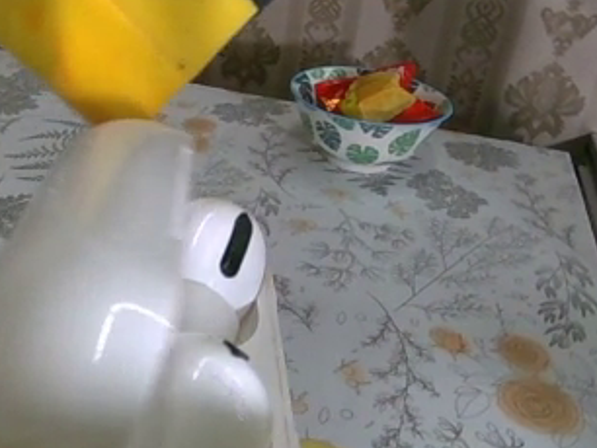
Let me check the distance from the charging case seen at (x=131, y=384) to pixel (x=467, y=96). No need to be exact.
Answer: Around 72 cm.
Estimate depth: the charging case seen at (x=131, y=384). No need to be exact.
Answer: Its depth is about 6 cm.
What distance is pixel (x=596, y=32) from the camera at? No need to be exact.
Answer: 70 cm or so.
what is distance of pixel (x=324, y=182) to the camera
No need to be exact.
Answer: Estimated at 58 cm.
